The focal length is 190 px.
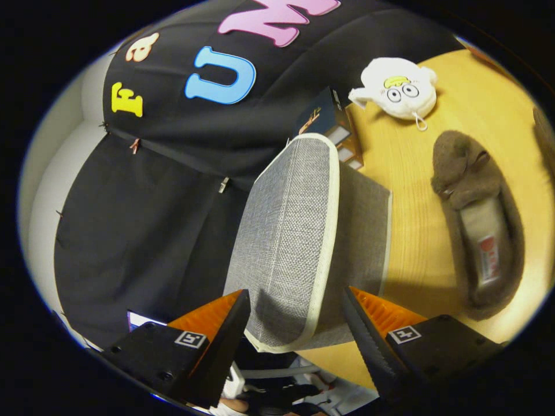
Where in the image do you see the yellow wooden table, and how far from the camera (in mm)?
(419, 231), 208 mm

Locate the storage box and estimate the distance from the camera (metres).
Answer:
[298,231], 0.156 metres

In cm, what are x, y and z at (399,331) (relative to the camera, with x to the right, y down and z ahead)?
(5.3, 6.4, 5.4)

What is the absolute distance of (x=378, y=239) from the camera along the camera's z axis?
0.230 metres

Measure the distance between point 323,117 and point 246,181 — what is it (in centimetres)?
90.5

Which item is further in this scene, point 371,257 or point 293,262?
point 371,257

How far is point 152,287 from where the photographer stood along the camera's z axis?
81.2 centimetres

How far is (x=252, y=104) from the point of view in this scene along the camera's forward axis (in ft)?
2.351

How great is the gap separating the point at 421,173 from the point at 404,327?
276mm

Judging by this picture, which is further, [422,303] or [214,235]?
[214,235]

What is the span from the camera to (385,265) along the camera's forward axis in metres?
0.232

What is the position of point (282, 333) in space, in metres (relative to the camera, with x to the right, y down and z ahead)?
(0.001, 0.119, 0.125)

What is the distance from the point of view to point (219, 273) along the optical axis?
100.7 centimetres

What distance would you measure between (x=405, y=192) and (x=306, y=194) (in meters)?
0.201

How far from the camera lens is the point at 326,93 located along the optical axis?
0.429m

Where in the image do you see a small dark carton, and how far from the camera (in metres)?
[326,118], 0.343 metres

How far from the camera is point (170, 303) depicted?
820mm

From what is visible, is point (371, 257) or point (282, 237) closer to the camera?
point (282, 237)

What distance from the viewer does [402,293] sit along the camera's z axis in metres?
0.189

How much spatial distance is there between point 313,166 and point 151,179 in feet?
3.944

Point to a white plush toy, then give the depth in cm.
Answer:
[399,86], 21.1 cm
